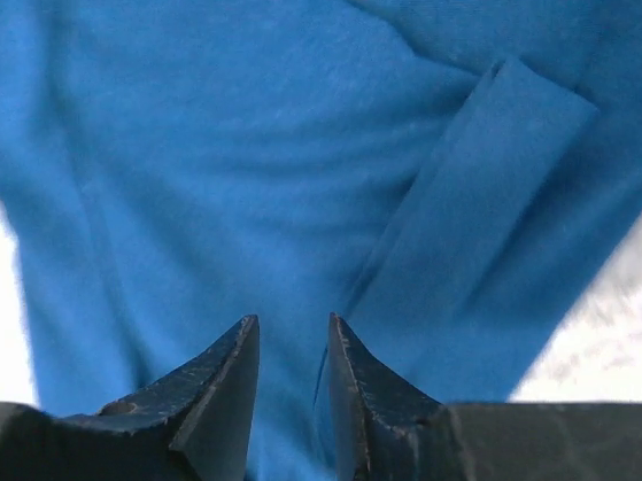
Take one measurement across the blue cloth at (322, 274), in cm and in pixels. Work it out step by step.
True span: about 22.5 cm
Edges: (23, 274), (593, 274)
Span in pixels = 593 - 23 = 570 px
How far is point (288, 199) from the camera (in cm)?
16.5
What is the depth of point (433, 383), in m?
0.173
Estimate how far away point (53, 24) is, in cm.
15.3
